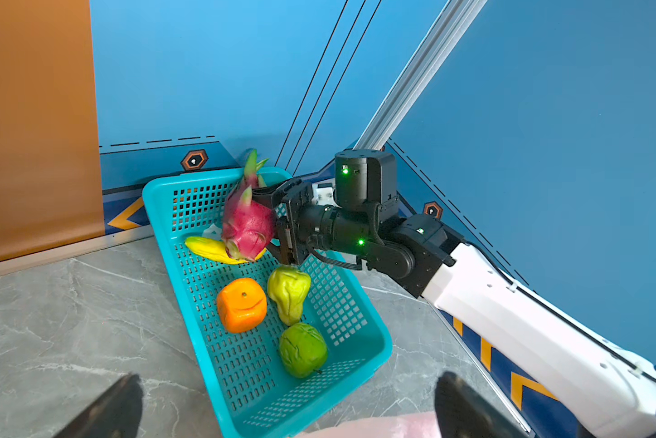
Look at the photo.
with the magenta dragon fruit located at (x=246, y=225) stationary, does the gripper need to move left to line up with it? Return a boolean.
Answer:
true
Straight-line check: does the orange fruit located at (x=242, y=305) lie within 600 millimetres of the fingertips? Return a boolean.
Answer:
true
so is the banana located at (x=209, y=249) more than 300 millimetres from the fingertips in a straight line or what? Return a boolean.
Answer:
true
